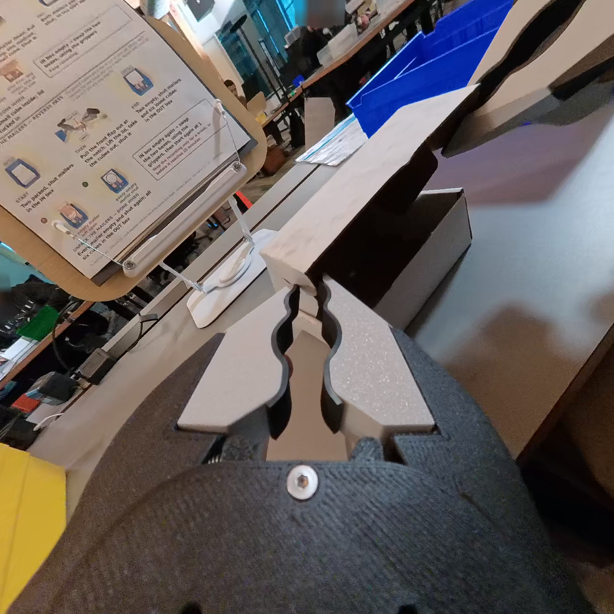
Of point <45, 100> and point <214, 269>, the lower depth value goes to point <45, 100>.
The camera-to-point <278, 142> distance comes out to 4.611 m.
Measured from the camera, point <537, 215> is 0.214 m away.
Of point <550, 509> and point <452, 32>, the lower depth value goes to point <550, 509>.
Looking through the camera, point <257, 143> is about 0.368 m away.
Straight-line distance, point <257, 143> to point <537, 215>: 0.342 m.
